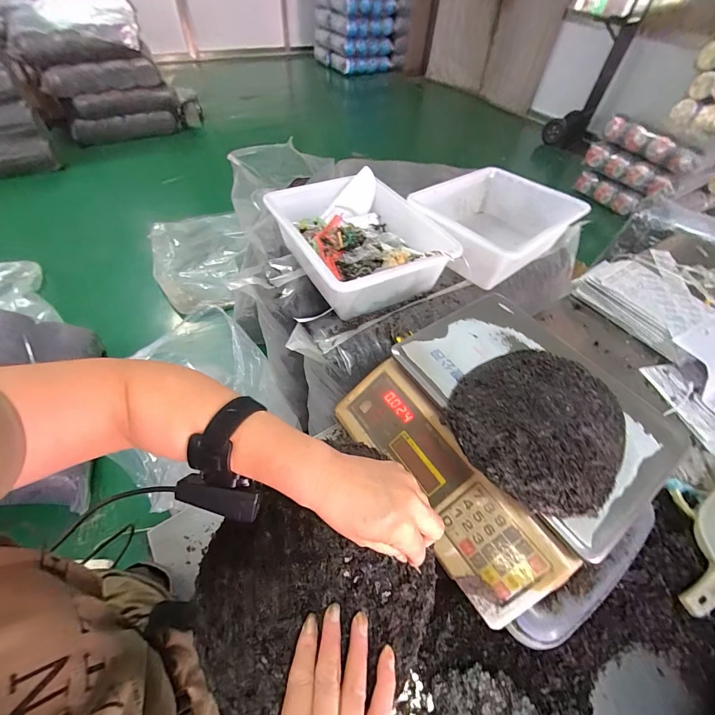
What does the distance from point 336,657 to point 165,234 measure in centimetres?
221.0

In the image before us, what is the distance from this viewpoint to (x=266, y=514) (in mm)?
305

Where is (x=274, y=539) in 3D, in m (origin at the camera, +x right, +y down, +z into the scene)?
(-0.074, 0.162, 0.293)

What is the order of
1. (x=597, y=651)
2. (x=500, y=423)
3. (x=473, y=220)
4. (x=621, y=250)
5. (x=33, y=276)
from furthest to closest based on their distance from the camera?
(x=33, y=276)
(x=621, y=250)
(x=473, y=220)
(x=597, y=651)
(x=500, y=423)

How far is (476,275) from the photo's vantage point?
0.70 m

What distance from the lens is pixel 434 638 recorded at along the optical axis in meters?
0.48

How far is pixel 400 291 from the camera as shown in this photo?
63.8 cm

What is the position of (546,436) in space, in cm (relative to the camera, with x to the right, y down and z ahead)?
(20.9, 8.8, 36.5)

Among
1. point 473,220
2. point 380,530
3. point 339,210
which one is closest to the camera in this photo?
point 380,530

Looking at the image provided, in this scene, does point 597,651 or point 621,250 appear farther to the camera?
point 621,250

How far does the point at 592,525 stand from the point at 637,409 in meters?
0.18

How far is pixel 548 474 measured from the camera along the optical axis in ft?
1.11

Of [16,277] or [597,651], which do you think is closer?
[597,651]

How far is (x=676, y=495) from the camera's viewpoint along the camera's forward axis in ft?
2.03

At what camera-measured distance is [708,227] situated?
1323 millimetres

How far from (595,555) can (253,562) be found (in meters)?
0.33

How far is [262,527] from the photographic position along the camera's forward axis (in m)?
0.30

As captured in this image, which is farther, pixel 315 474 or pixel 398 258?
pixel 398 258

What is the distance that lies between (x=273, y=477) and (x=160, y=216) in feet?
8.76

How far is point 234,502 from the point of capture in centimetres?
28.5

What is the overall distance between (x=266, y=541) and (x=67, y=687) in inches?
5.48

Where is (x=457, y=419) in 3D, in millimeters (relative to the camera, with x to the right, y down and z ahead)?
(113, 70, 374)

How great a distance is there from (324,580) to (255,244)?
1.25 metres
